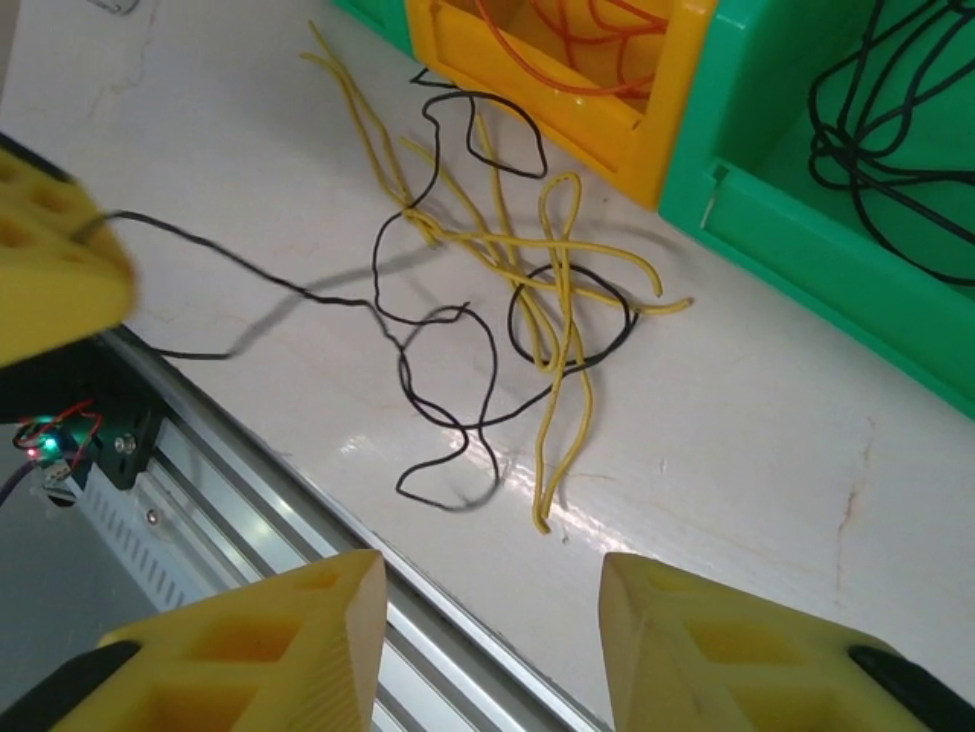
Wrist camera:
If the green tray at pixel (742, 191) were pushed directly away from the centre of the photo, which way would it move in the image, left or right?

right

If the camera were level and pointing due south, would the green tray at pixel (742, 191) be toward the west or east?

west

